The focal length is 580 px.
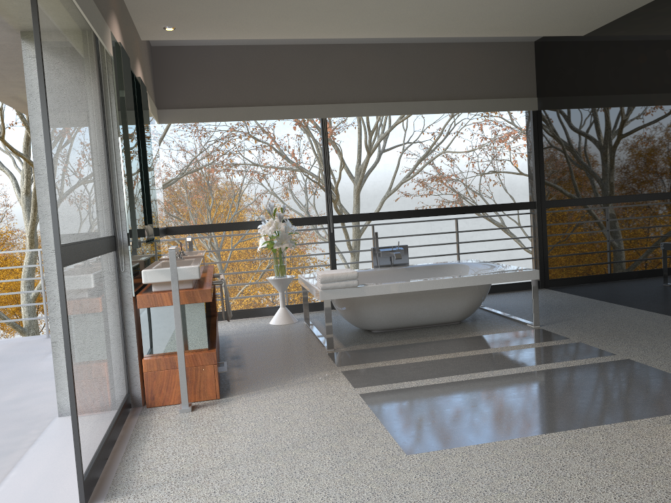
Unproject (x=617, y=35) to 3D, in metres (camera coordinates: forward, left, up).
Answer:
(5.57, -2.70, 2.02)

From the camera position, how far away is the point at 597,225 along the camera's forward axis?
20.0ft

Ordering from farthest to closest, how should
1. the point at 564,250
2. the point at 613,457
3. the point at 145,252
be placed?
the point at 564,250 > the point at 145,252 > the point at 613,457

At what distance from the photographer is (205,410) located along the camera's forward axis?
348cm

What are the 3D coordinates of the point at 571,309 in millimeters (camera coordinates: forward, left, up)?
(5781, -2344, -635)

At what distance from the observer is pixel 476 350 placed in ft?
14.6

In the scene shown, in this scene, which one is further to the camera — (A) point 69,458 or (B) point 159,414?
(B) point 159,414

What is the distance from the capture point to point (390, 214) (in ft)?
22.2

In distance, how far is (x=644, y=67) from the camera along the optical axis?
5.26 m

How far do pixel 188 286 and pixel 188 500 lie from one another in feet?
5.12

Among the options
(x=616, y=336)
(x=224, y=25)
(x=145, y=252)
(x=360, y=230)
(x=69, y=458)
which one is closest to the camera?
(x=69, y=458)

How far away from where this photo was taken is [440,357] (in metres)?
4.31

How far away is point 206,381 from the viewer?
12.0ft

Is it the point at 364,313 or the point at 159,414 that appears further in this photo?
the point at 364,313

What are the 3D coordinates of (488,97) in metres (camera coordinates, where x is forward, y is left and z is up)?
(6.91, -1.82, 1.76)

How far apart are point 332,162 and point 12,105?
13.7 ft

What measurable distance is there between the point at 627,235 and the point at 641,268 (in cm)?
36

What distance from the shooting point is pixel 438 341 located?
482 centimetres

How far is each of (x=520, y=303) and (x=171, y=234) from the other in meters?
3.86

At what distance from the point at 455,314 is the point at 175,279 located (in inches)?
110

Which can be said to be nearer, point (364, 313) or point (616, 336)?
point (616, 336)

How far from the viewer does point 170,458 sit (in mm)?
2822

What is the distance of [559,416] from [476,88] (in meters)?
4.76
